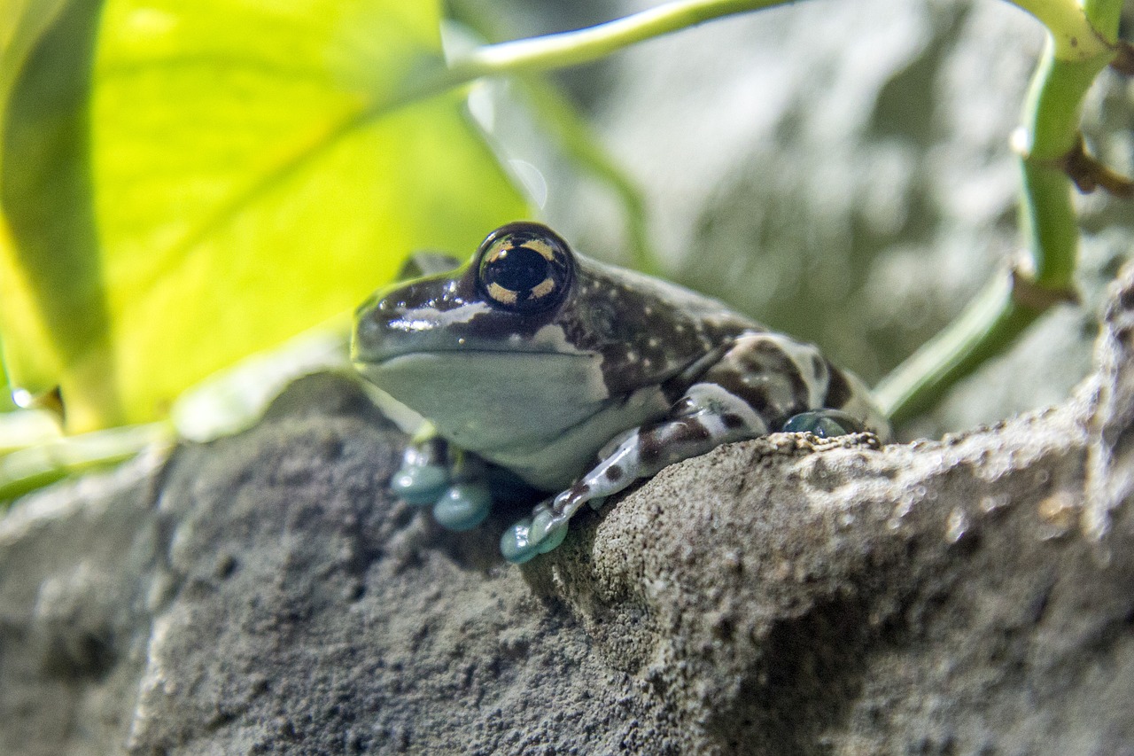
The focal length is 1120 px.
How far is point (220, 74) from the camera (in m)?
0.142
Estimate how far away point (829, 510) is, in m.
0.100
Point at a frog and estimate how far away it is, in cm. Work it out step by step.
Location: (578, 379)
Endpoints: (355, 366), (867, 393)
Size in the image = sqrt((867 - 355)^2 + (393 - 366)^2) = 513 px
True size ≈ 5.6 cm
Depth = focal length * true size / size in the image = 1120 * 5.6 / 513 = 12.2 cm
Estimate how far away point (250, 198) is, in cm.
14.9
